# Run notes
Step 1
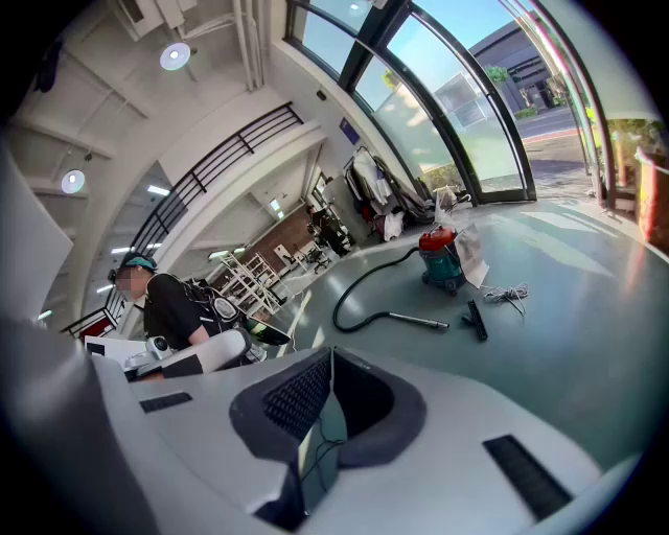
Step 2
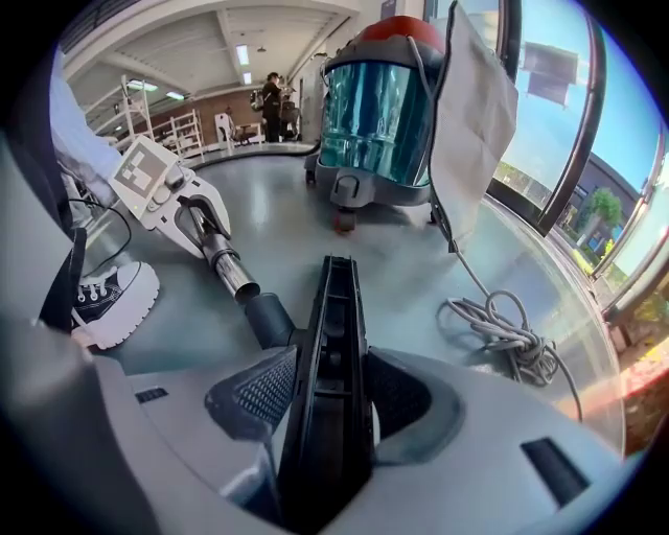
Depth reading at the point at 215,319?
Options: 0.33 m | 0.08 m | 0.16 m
0.16 m
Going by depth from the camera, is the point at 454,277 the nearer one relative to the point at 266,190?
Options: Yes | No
Yes
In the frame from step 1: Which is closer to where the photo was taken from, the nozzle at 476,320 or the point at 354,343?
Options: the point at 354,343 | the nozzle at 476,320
the nozzle at 476,320
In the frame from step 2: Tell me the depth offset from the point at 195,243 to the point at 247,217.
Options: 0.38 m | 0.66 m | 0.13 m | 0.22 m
0.13 m
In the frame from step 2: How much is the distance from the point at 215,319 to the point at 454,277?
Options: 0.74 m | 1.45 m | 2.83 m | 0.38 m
0.38 m
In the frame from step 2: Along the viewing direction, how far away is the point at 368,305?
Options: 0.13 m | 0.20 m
0.20 m
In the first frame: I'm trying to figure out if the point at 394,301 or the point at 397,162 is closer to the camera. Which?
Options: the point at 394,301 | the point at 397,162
the point at 394,301
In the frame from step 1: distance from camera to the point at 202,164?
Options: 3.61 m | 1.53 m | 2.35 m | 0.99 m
2.35 m
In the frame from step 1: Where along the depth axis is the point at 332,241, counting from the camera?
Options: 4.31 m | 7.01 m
4.31 m
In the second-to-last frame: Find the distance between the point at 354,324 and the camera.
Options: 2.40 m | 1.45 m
1.45 m
